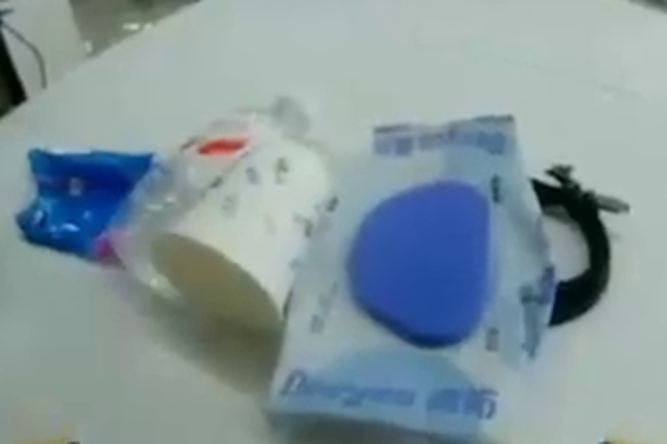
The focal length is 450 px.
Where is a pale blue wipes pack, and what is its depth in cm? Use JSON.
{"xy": [394, 348], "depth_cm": 19.8}
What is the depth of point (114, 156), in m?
0.29
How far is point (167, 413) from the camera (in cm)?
19.6
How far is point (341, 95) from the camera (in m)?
0.39
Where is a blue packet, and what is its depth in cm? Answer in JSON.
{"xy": [85, 188], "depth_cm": 29.5}
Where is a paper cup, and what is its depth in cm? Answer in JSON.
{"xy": [230, 257], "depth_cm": 18.0}
